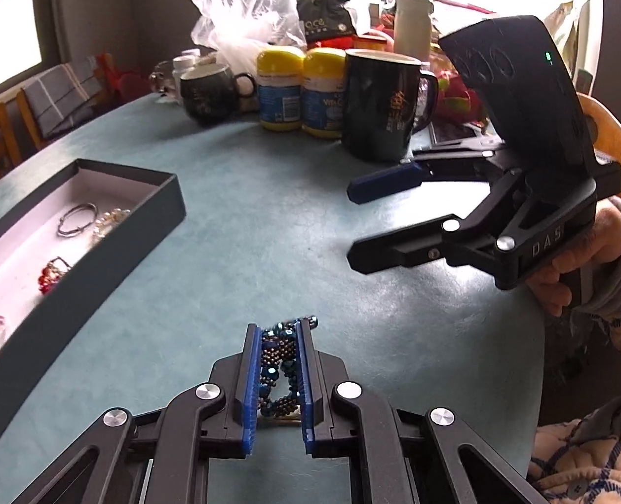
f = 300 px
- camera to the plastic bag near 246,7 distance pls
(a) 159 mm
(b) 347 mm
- b
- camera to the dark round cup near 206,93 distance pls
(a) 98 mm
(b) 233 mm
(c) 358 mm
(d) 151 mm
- c
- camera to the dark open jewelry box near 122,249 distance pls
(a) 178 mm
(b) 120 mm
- a
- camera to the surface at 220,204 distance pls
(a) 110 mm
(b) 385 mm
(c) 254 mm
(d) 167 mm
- c
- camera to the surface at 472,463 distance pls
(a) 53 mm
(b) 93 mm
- a
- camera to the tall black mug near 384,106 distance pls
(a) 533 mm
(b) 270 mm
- b
